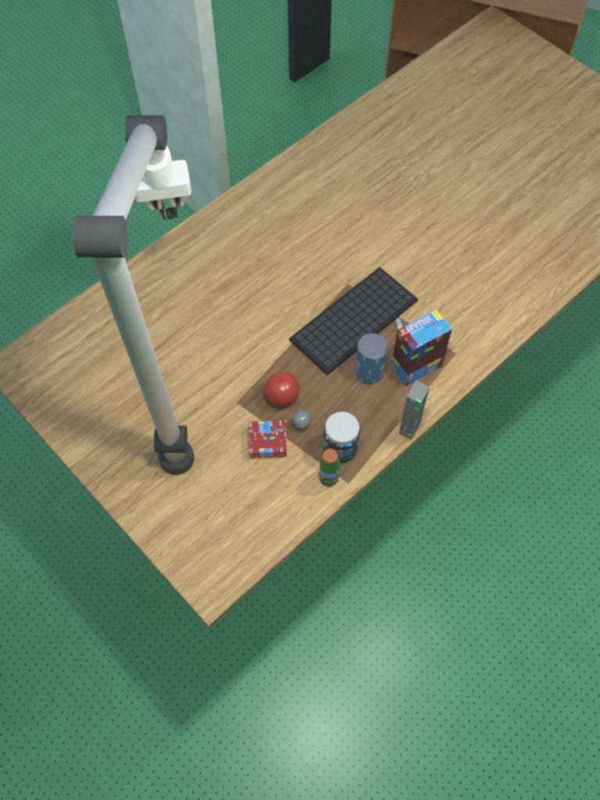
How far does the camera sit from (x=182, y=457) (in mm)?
1903

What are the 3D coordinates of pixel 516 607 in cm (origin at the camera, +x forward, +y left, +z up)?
(263.0, -64.1, -61.3)

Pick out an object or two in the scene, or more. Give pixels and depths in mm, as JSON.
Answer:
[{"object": "keyboard", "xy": [352, 319], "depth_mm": 2098}, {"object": "bottle", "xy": [329, 468], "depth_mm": 1837}]

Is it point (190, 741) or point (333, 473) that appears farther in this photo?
point (190, 741)

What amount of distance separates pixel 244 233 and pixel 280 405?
515 mm

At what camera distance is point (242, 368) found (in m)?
2.057

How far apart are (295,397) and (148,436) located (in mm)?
339

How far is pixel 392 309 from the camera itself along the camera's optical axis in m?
2.109

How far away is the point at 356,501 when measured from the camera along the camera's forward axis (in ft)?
9.142

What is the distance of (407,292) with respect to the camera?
213.6 centimetres

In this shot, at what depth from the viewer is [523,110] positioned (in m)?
2.434

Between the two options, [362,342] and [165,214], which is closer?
[165,214]

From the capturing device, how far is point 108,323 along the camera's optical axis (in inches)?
83.30

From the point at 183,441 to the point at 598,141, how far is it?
1.411m

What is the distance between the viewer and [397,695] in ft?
8.247

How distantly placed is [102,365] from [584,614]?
1.580 m

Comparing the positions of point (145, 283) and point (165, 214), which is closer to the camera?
point (165, 214)

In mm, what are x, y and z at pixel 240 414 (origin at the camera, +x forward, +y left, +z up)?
(2001, 134, -32)
